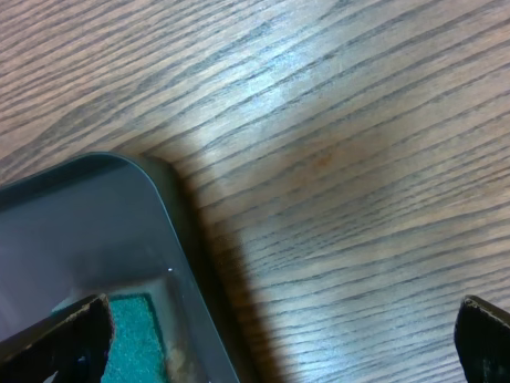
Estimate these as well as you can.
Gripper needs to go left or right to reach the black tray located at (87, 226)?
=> left
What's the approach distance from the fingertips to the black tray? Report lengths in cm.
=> 9.7
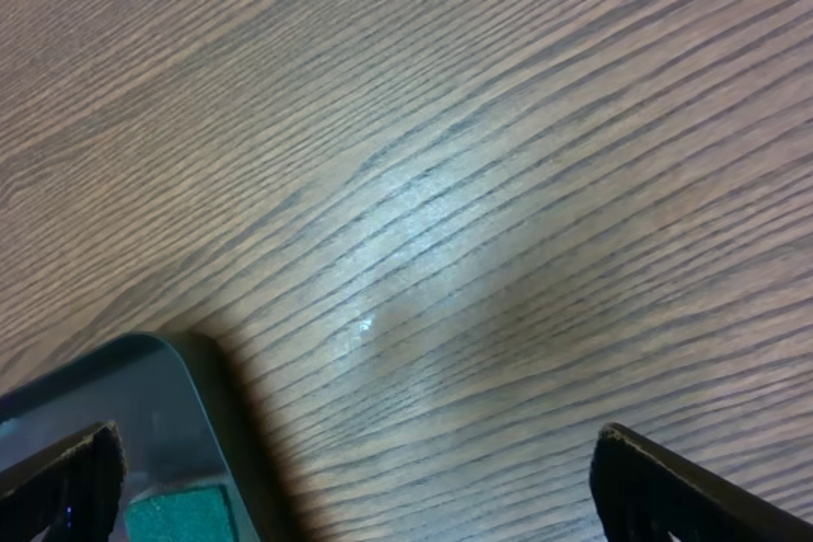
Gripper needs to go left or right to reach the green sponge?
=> left
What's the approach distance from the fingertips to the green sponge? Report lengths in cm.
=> 9.8
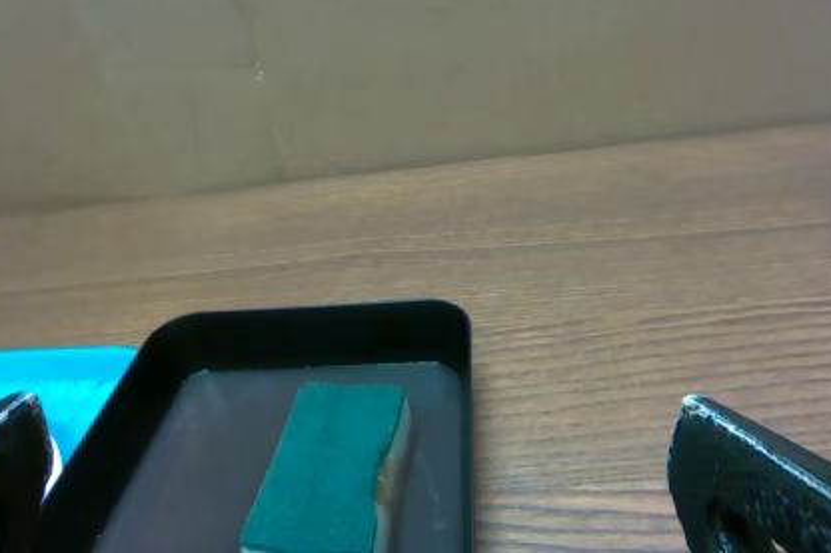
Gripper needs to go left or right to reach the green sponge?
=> left
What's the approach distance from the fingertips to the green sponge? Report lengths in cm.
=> 12.3
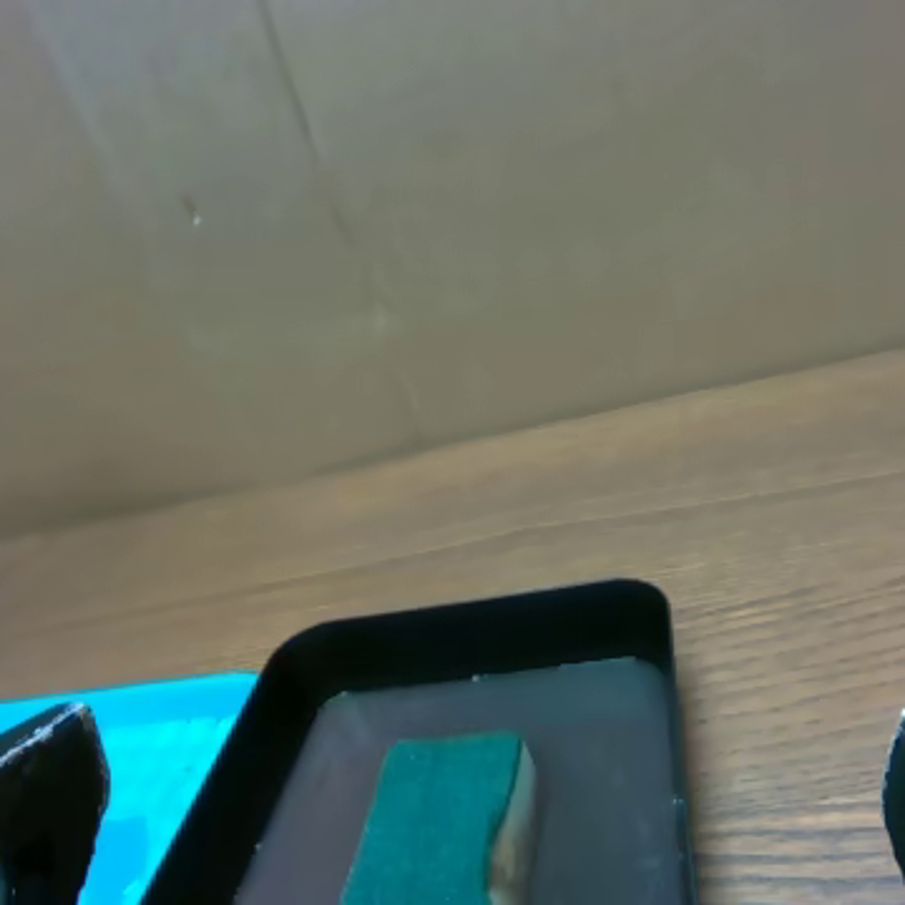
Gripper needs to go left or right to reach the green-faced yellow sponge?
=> left
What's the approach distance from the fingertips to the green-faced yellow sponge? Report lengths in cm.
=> 11.9
